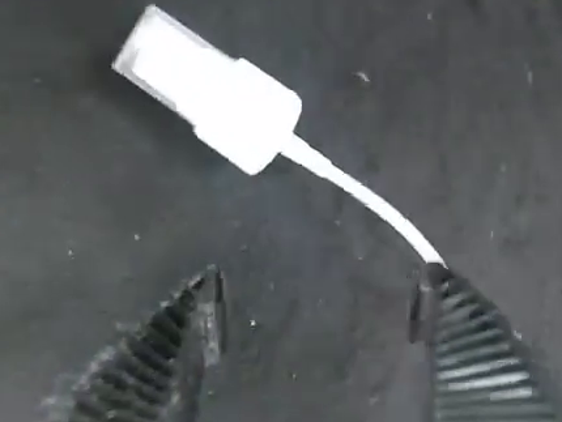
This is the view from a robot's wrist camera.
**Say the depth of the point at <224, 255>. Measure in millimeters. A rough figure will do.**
174 mm

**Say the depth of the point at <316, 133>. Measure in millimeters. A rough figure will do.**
166 mm

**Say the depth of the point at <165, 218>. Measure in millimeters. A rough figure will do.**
166 mm

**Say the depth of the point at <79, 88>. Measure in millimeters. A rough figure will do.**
149 mm

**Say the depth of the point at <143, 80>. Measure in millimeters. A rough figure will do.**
146 mm

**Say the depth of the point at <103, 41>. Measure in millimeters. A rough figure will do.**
146 mm

